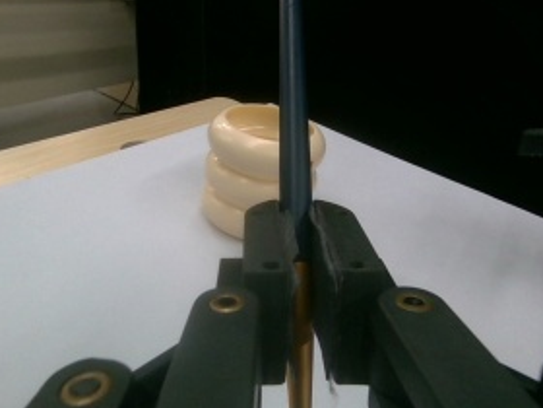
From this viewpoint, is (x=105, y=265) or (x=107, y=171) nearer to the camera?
(x=105, y=265)

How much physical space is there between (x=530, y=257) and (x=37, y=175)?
0.51 metres

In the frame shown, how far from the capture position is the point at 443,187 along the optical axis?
0.54 metres

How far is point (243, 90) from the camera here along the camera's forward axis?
1.41m

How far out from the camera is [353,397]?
266 millimetres

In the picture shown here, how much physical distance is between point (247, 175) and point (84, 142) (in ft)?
0.91

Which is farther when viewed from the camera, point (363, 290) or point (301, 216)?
point (301, 216)

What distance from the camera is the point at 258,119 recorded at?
15.48 inches

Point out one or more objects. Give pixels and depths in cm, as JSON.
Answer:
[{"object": "holder", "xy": [256, 171], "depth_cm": 33.6}]

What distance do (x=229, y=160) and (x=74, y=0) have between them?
4.758 feet

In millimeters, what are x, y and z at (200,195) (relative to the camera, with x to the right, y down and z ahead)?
(-72, -9, 425)

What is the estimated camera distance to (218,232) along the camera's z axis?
14.95 inches

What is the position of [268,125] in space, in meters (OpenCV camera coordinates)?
(-0.003, -0.073, 0.394)

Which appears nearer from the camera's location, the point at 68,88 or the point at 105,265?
the point at 105,265

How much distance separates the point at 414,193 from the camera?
51.5 cm

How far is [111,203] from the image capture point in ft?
1.27

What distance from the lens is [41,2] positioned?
1.36m

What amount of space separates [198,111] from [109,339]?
45.8cm
